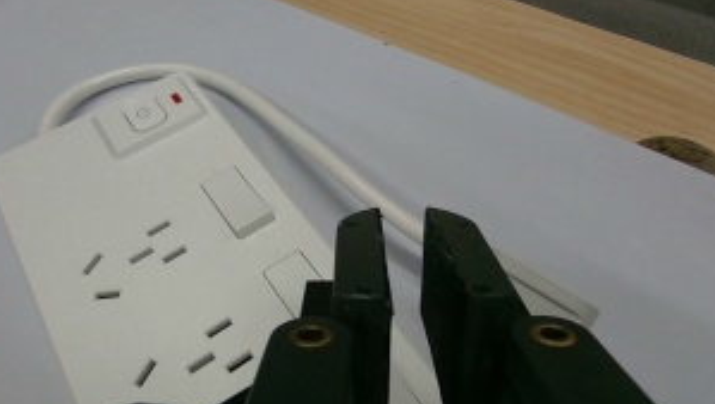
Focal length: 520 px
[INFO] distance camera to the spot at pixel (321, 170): 217 mm.
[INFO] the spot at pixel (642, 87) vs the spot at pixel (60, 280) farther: The spot at pixel (642, 87).
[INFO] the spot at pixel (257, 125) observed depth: 234 mm.
